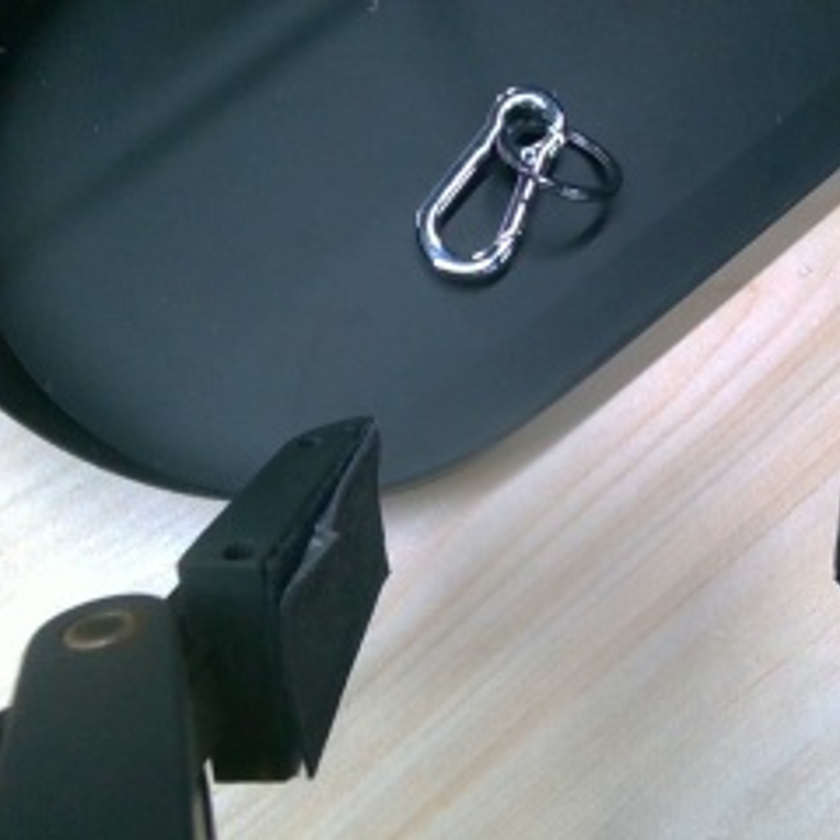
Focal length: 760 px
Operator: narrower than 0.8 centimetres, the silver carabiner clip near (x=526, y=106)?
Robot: no
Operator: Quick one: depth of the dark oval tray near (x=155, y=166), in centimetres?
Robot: around 17.3 centimetres
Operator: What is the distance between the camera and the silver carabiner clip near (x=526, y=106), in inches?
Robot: around 7.3 inches
